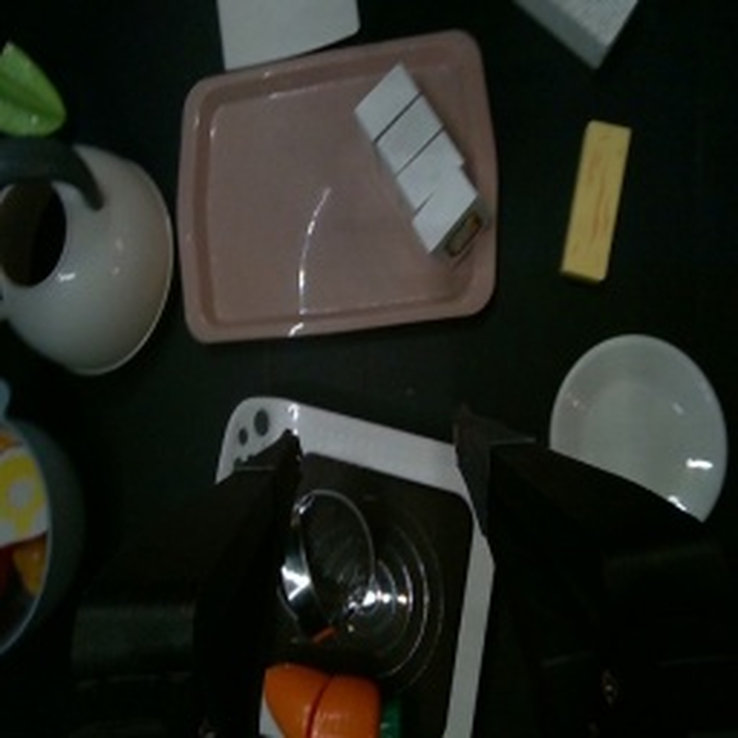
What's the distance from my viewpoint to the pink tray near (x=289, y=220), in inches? 10.8 inches
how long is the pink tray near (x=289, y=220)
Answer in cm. 18.8 centimeters
